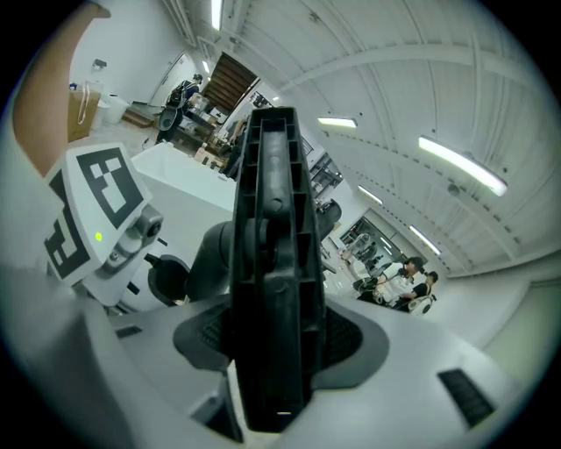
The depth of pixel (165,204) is 71.2 cm.
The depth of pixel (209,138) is 285.0 cm.
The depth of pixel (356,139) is 280.1 cm.
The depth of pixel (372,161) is 306.7 cm.
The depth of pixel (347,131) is 278.3 cm.
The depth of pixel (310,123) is 373.2 cm.
